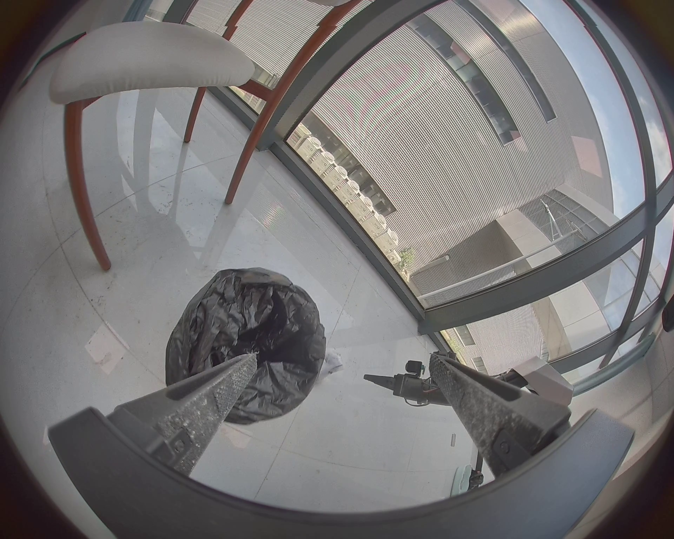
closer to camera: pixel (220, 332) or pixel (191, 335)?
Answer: The nearer to the camera, of pixel (220, 332) and pixel (191, 335), is pixel (191, 335).
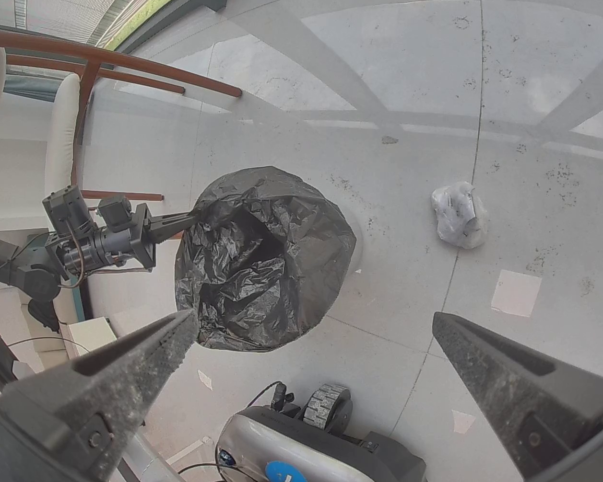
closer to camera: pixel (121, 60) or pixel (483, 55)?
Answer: The nearer to the camera, of pixel (121, 60) and pixel (483, 55), is pixel (483, 55).
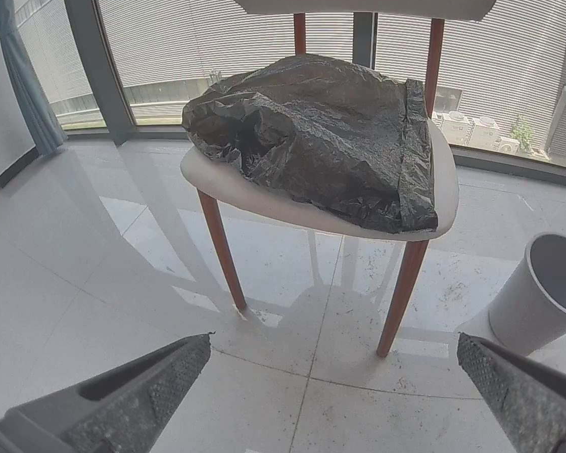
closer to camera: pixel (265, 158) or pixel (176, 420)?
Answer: The nearer to the camera, of pixel (265, 158) and pixel (176, 420), is pixel (265, 158).
